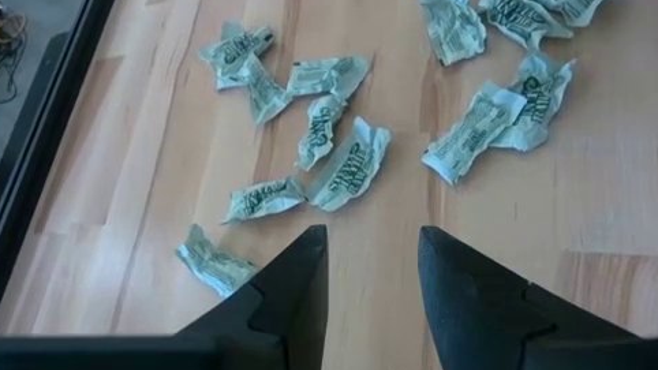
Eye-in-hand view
**Question:** Would the claim 'the green-white paper packet at (344, 179) sits to the left of the pale green packet at (544, 77) from the camera's view' be accurate?
**Answer:** Yes.

**Question:** If I nudge the pale green packet at (544, 77) closer to the green-white paper packet at (344, 179), which way does it travel in the photo, left or right?
**Answer:** Left.

